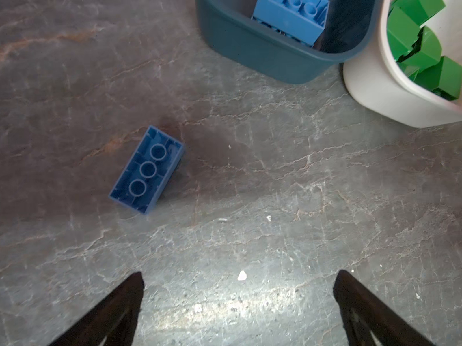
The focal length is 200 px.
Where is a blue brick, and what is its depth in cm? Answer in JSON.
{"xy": [143, 179], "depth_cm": 16.2}
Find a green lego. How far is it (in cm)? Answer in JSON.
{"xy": [440, 78], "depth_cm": 21.9}
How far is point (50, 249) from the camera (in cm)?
16.3
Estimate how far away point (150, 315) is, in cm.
17.4
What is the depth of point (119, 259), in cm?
17.3
